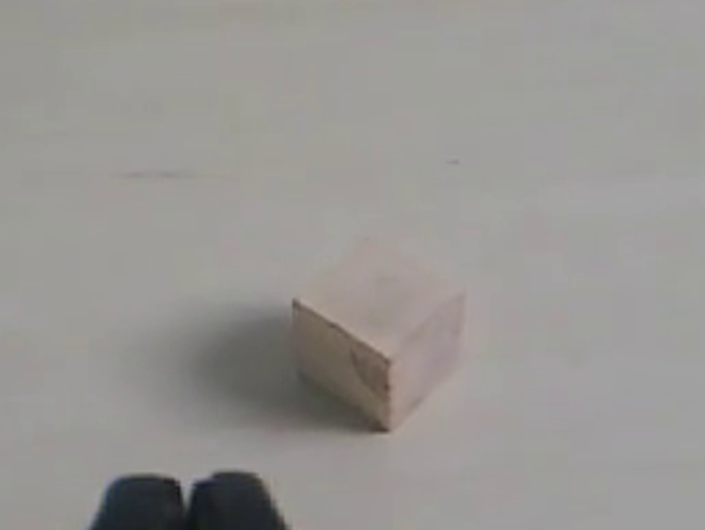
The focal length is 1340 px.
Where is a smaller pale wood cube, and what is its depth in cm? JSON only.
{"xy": [378, 323], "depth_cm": 42.6}
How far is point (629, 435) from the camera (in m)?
0.433
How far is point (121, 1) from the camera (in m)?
0.639
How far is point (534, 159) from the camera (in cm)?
53.0
